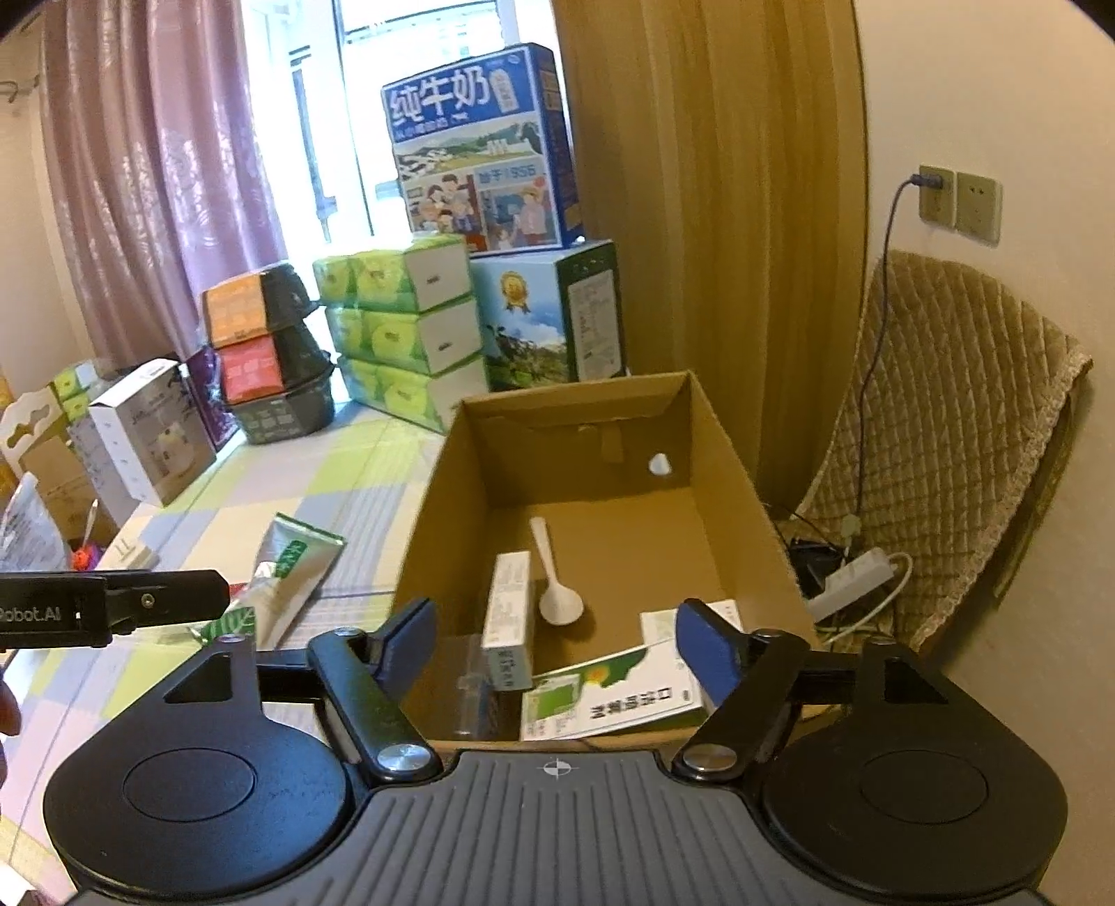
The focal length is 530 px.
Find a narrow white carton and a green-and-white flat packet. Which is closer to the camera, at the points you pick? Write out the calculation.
Narrow white carton: at (509, 614), depth ~ 34.7 cm
Green-and-white flat packet: at (614, 697), depth ~ 29.7 cm
Compare the depths: 29.7 < 34.7
Answer: green-and-white flat packet
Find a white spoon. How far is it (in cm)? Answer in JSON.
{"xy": [558, 593], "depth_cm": 43.0}
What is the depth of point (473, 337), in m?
0.67
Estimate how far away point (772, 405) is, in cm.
91.3
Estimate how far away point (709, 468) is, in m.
0.42
